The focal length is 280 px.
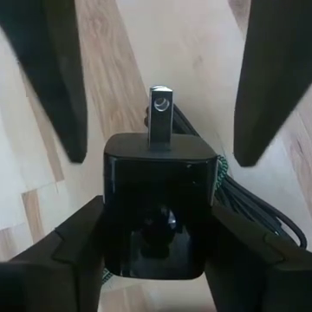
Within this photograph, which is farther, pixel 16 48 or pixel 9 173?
pixel 9 173

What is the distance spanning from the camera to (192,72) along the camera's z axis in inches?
9.40

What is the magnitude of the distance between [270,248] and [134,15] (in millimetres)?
235

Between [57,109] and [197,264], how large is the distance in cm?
6.1

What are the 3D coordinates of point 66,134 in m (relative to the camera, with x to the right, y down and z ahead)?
(-0.027, -0.006, 0.082)

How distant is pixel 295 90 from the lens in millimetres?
77

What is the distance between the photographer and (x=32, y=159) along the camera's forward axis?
0.242 metres

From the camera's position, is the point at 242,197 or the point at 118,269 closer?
the point at 118,269

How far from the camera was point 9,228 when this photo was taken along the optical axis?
238 millimetres

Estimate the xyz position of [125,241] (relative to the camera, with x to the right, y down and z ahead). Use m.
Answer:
(-0.009, 0.025, 0.081)

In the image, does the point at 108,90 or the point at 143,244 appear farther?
the point at 108,90

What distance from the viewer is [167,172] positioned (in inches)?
2.99

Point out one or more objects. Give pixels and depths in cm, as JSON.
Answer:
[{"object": "black boxy charger block", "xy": [155, 204], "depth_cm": 7.8}]

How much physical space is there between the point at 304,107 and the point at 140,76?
131 millimetres

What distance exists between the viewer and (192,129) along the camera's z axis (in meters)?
0.214

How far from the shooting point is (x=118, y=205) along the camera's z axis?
0.078 meters

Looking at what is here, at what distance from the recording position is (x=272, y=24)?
0.254 ft

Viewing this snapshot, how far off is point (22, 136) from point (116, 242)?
0.203 m
